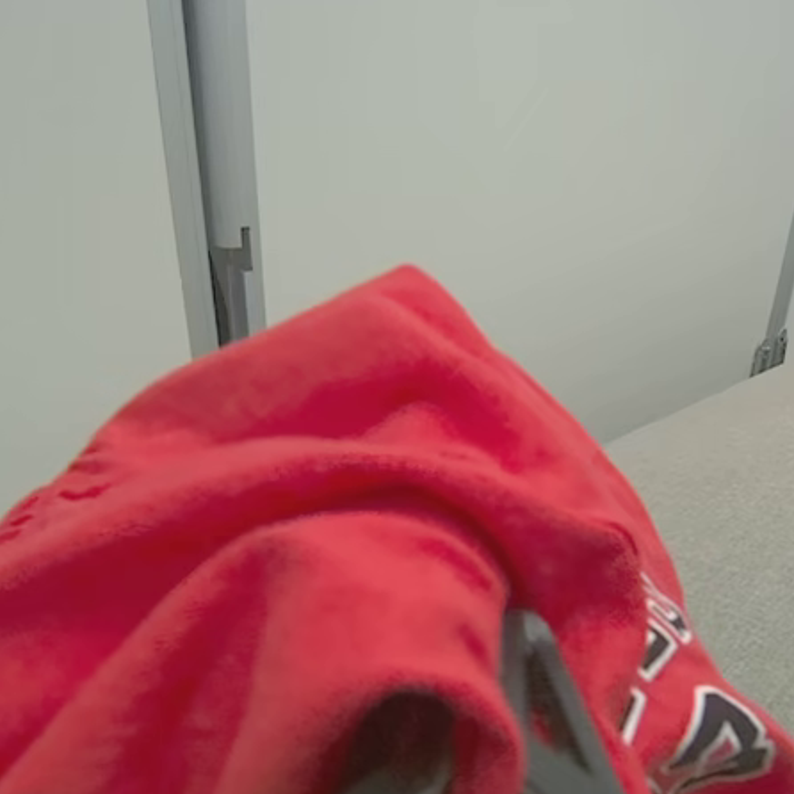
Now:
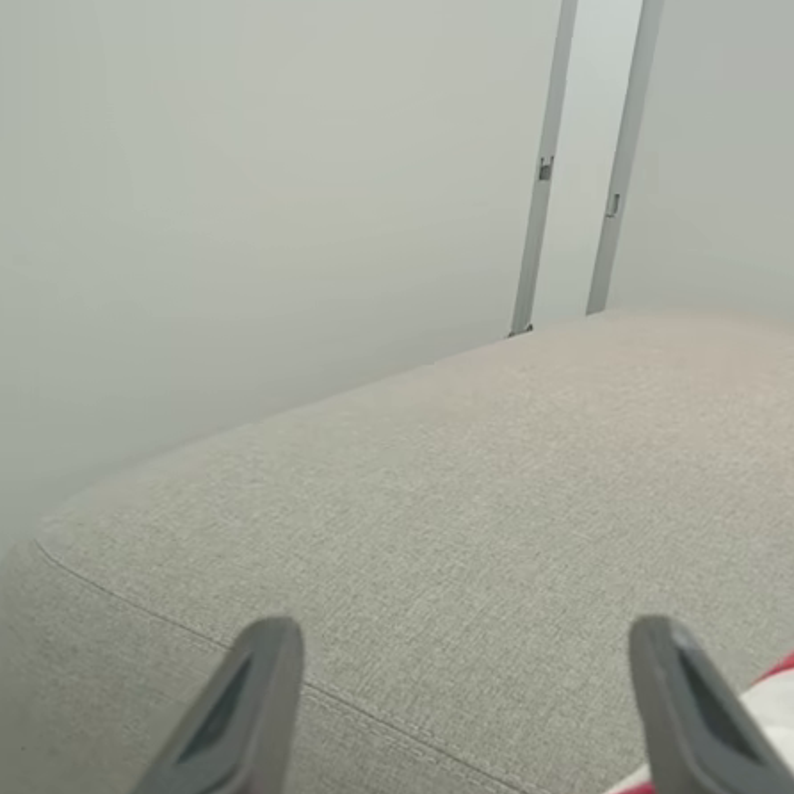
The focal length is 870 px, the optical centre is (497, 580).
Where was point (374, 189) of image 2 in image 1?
[644, 216]
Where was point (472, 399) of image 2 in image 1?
[753, 454]
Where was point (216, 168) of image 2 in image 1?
[508, 217]
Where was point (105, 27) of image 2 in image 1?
[428, 108]
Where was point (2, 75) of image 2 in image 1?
[347, 164]
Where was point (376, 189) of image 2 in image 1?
[645, 216]
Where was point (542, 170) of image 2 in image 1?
out of view
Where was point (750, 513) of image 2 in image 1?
out of view
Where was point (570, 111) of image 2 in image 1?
out of view
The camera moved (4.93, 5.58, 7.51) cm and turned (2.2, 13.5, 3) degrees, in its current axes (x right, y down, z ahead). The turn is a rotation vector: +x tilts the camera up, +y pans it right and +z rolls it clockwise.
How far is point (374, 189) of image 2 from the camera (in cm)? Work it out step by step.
Same point in image 1: (644, 216)
Lens distortion: small
Corrected for the turn = (644, 216) rotated by (-2.2, -13.5, -3) degrees = (419, 256)
Shift in y = 256 − 189 = 67 px
Pixels from centre = 256 − 580 = -324 px
Depth = (focal length × move down − pixels from centre × move ahead) / shift = (870 × 5.58 − (-324) × 7.51) / 67 = (4854.6 − (-2433.24)) / 67 = 7287.84 / 67 = 108.8 cm
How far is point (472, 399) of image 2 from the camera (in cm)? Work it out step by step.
Same point in image 1: (753, 454)
Lens distortion: small
Corrected for the turn = (753, 454) rotated by (-2.2, -13.5, -3) degrees = (535, 485)
Shift in y = 485 − 399 = 86 px
Pixels from centre = 485 − 580 = -95 px
Depth = (focal length × move down − pixels from centre × move ahead) / shift = (870 × 5.58 − (-95) × 7.51) / 86 = (4854.6 − (-713.45)) / 86 = 5568.05 / 86 = 64.7 cm
